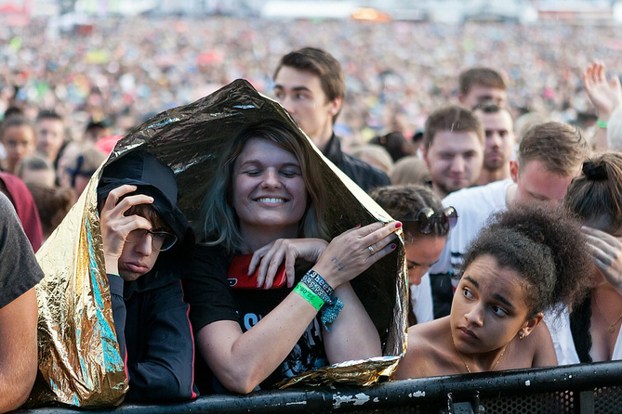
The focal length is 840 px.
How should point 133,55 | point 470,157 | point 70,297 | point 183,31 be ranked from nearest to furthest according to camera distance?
point 70,297 → point 470,157 → point 133,55 → point 183,31

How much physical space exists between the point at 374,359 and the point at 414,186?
1265mm

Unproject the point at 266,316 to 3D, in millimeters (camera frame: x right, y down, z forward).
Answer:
(-102, 251, 1931)

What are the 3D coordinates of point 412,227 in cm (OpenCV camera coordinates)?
(33, 7, 275)

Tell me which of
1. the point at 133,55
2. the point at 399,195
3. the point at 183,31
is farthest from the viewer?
the point at 183,31

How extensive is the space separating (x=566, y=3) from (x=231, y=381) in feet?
131

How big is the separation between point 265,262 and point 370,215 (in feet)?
0.93

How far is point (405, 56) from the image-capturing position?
31.1 metres

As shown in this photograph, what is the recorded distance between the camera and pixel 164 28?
1331 inches

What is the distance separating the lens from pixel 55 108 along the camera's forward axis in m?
15.4

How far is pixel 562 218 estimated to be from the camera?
2143mm

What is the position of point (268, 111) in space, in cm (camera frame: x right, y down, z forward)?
(-11, -25, 222)

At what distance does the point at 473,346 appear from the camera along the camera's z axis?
6.81 feet

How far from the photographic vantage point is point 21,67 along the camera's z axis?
932 inches

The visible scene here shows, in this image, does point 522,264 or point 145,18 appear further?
point 145,18

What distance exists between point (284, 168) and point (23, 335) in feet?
2.82

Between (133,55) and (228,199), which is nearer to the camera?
(228,199)

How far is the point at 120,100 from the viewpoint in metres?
19.2

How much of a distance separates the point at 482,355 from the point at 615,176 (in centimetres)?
61

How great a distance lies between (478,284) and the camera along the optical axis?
2066mm

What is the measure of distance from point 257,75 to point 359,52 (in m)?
6.66

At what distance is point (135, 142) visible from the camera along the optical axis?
2.04 m
